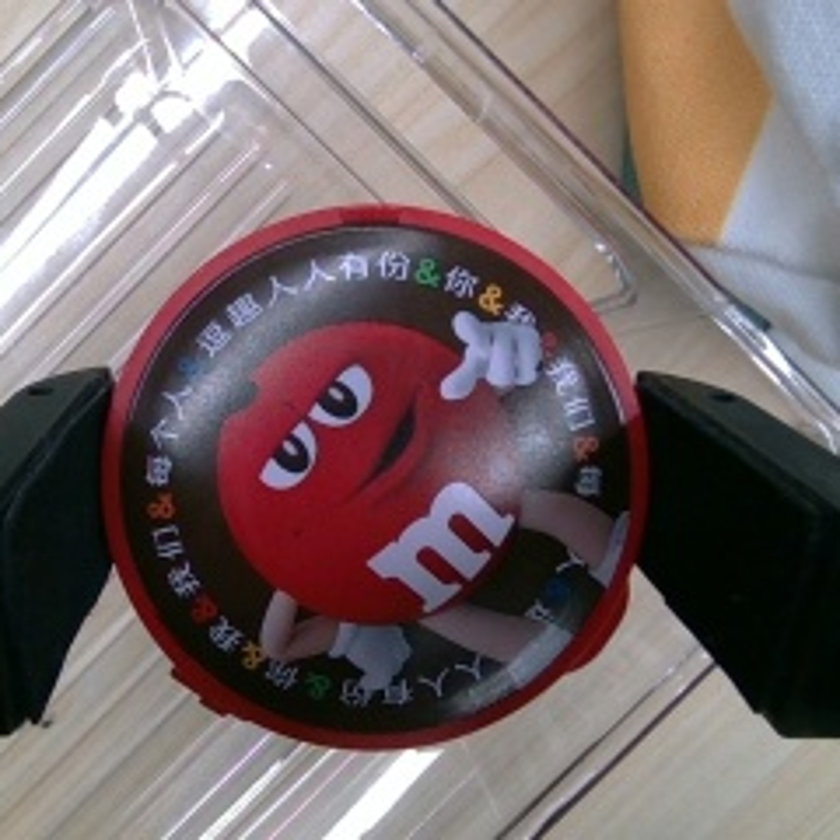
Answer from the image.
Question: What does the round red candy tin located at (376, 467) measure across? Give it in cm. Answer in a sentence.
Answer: In reality, the round red candy tin located at (376, 467) is 6.1 centimeters wide.

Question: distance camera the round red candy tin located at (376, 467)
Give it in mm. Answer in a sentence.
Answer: The round red candy tin located at (376, 467) is at a depth of 85 millimeters.

